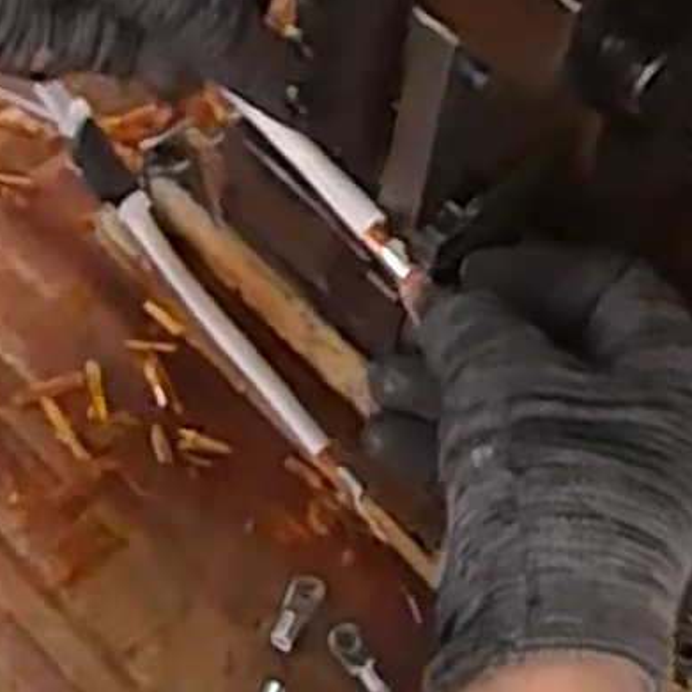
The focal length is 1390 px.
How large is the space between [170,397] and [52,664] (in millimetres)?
110

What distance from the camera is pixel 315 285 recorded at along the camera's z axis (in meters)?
0.431

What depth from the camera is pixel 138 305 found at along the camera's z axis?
1.739 feet

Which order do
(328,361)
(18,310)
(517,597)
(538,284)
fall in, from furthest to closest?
1. (18,310)
2. (328,361)
3. (538,284)
4. (517,597)

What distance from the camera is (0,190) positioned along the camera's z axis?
557mm

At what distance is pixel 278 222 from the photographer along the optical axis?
1.432ft

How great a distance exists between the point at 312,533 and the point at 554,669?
208 mm

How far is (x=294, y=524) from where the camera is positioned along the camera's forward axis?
0.487 metres

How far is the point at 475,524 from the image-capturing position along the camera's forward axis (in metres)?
0.304

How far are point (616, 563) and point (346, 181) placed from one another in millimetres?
141

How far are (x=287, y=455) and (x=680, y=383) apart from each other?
7.99 inches

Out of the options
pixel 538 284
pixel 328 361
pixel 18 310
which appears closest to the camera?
pixel 538 284

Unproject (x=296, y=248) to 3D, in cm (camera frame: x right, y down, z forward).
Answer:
(-1.6, -3.0, 43.2)

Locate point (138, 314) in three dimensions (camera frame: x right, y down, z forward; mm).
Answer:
(-79, -12, 528)

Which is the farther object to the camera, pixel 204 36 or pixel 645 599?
pixel 204 36

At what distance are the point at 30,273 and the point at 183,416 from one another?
8.8 centimetres

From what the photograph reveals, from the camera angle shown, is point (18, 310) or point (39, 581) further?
point (18, 310)

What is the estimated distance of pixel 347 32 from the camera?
0.342 meters

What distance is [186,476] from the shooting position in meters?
0.494

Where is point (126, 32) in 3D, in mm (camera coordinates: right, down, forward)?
(-59, -83, 376)

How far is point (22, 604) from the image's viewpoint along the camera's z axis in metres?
0.463

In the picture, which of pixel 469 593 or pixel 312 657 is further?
pixel 312 657
